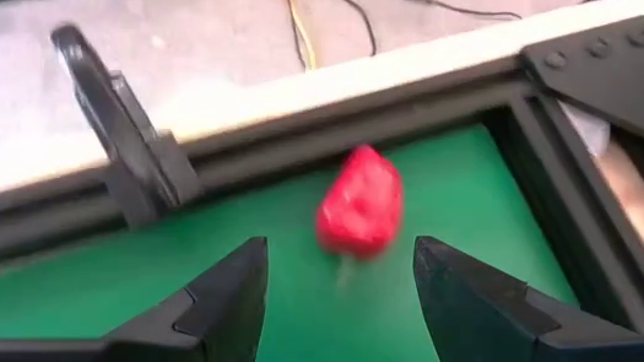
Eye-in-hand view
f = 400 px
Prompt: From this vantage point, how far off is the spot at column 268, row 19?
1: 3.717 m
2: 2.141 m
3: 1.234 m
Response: 3

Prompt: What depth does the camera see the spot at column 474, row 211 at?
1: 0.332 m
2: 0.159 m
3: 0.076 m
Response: 2

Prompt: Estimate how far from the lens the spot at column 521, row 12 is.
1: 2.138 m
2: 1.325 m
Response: 2

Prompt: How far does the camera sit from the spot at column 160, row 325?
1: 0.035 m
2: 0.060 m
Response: 2

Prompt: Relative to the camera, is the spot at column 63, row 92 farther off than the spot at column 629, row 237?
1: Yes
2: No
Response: 1

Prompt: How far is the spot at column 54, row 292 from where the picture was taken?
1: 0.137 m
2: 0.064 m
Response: 1

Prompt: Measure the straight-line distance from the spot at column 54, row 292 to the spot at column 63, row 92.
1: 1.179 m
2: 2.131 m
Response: 1

